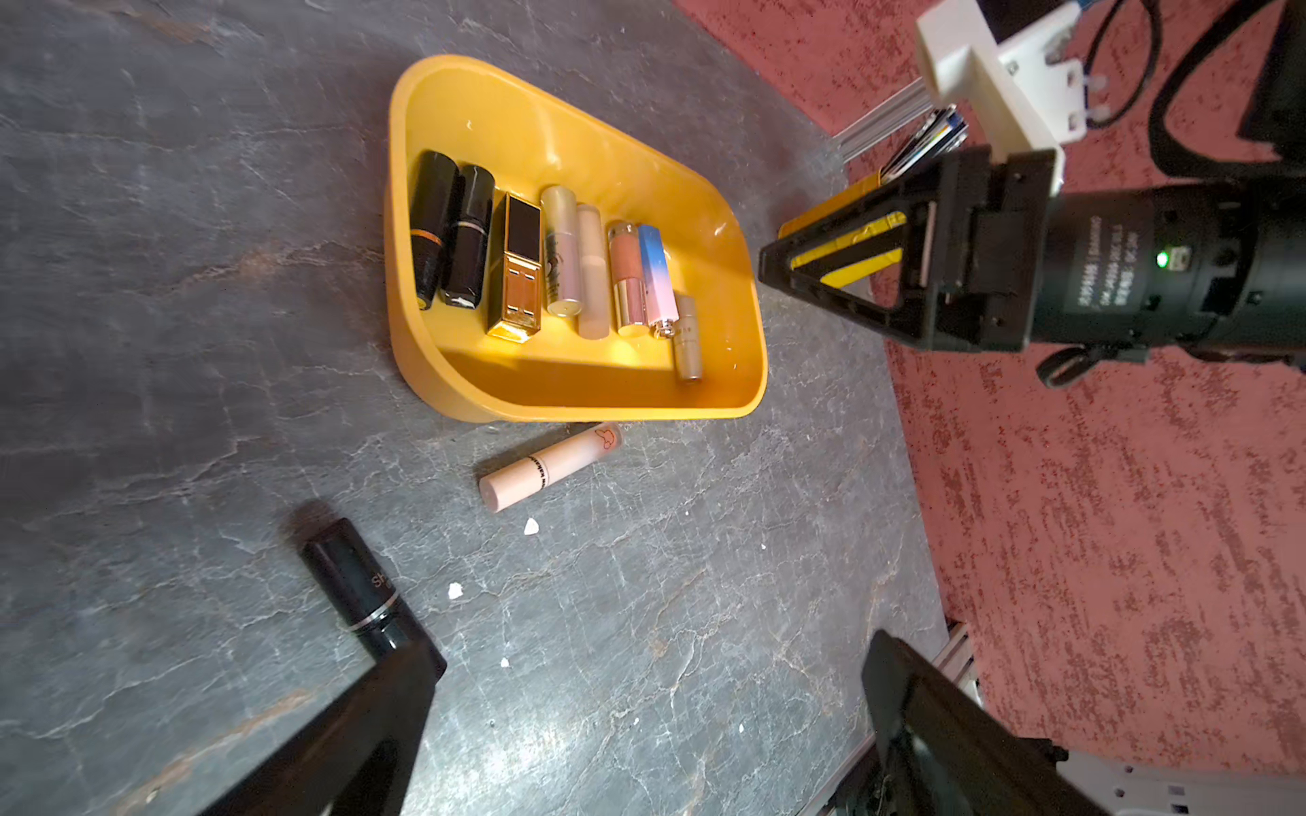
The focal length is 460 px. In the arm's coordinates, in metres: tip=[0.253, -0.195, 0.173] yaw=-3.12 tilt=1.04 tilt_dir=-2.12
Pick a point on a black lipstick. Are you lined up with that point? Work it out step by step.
Black lipstick: pixel (356, 589)
Going straight down, the gripper lands at: (417, 619)
Gap right in the image ≈ -0.026 m
Gap up in the image ≈ 0.013 m
Image right, in the arm's axes = (cos(yaw), sin(yaw)) = (cos(-3.12), sin(-3.12)) = (-1.000, -0.022)
Image up, in the arm's axes = (-sin(yaw), cos(yaw)) = (0.022, -1.000)
Move = gap right × image right + gap up × image up = -0.026 × (-1.000, -0.022) + 0.013 × (0.022, -1.000) = (0.026, -0.012) m
New position = tip + move = (0.253, -0.195) + (0.026, -0.012) = (0.279, -0.207) m
Distance to move = √(0.026² + (-0.012)²) = 0.029 m
Lined up (within 0.02 m)? 0.029 ≥ 0.02, so no
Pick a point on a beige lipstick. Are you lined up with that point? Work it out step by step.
Beige lipstick: pixel (551, 466)
Going straight down, the gripper lands at: (417, 619)
Gap right in the image ≈ 0.058 m
Gap up in the image ≈ 0.070 m
Image right, in the arm's axes = (cos(yaw), sin(yaw)) = (cos(-3.12), sin(-3.12)) = (-1.000, -0.022)
Image up, in the arm's axes = (-sin(yaw), cos(yaw)) = (0.022, -1.000)
Move = gap right × image right + gap up × image up = 0.058 × (-1.000, -0.022) + 0.070 × (0.022, -1.000) = (-0.056, -0.071) m
New position = tip + move = (0.253, -0.195) + (-0.056, -0.071) = (0.197, -0.266) m
Distance to move = √((-0.056)² + (-0.071)²) = 0.090 m
Lined up (within 0.02 m)? 0.090 ≥ 0.02, so no
